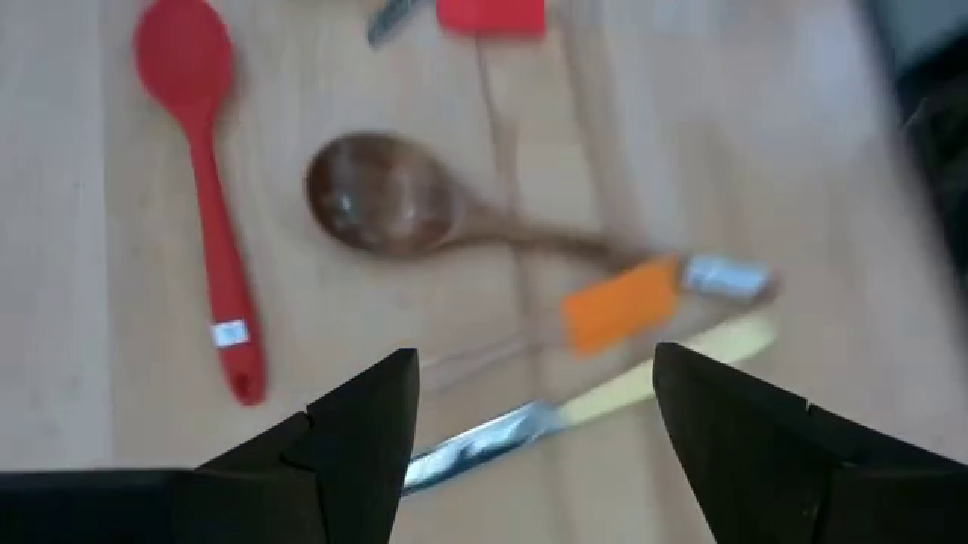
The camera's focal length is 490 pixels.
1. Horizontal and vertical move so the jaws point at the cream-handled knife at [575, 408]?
Right: 30 mm, down: 78 mm
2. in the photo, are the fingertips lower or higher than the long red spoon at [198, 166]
Lower
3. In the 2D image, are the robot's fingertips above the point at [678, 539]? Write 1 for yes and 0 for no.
1
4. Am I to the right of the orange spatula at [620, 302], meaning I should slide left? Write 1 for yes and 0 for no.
0
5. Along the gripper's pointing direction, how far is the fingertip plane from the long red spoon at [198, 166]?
132 mm
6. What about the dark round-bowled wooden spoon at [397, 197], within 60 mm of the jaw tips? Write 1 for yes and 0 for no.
0
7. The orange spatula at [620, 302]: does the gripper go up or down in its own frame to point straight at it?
Down
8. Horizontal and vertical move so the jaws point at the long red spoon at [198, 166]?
Left: 145 mm, up: 27 mm
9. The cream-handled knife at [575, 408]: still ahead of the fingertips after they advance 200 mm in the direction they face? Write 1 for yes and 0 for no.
0
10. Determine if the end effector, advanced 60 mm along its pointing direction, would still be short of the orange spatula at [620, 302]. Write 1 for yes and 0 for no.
1
